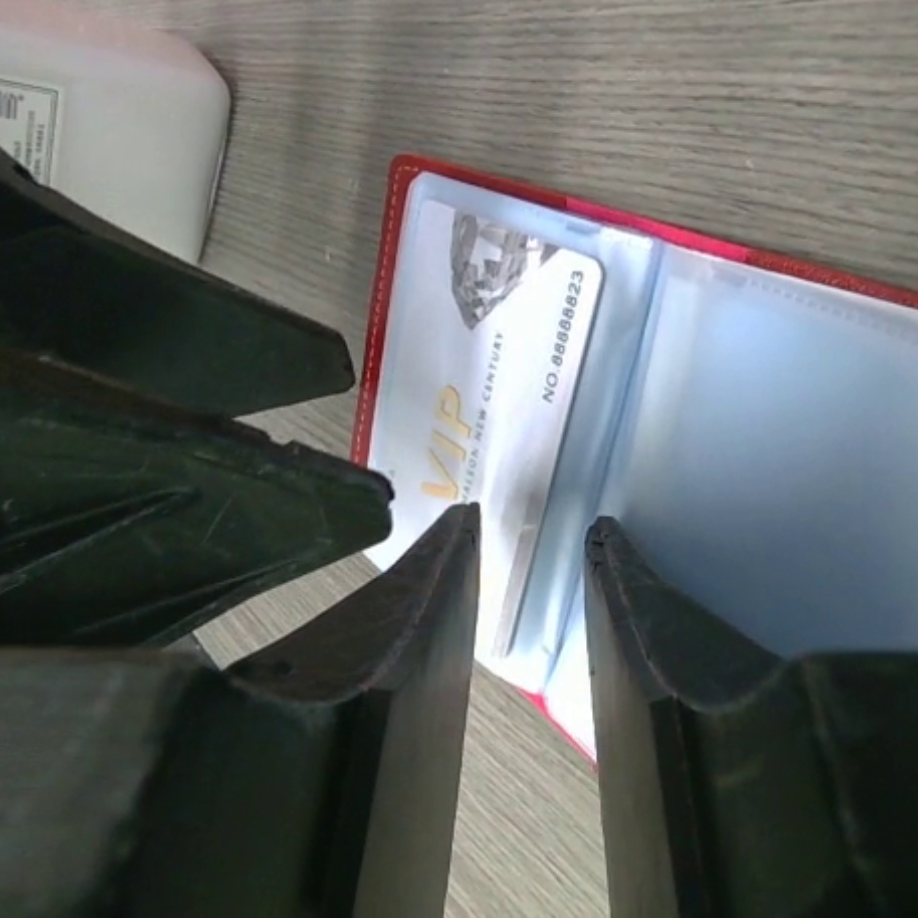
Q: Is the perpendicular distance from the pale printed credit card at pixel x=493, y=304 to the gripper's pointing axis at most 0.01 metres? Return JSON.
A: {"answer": false}
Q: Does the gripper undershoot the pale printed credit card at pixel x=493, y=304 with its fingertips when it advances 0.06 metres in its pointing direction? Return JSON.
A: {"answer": false}
